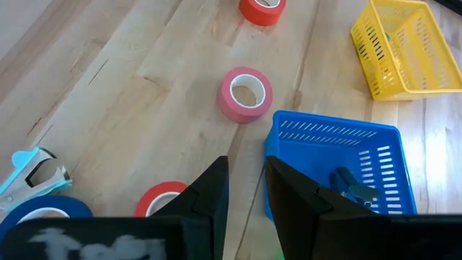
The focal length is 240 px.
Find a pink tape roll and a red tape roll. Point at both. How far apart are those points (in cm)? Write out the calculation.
Pink tape roll: at (242, 76), depth ≈ 27.6 cm
Red tape roll: at (169, 188), depth ≈ 21.5 cm
Gap in the image plane ≈ 13.6 cm
Depth gap = 27.6 - 21.5 = 6.1 cm
Distance = √(gap in the image plane² + depth gap²) = √(13.6² + 6.1²) = 14.9 cm
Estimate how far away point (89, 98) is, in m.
0.247
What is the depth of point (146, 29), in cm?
28.9
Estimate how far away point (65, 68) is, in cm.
25.0
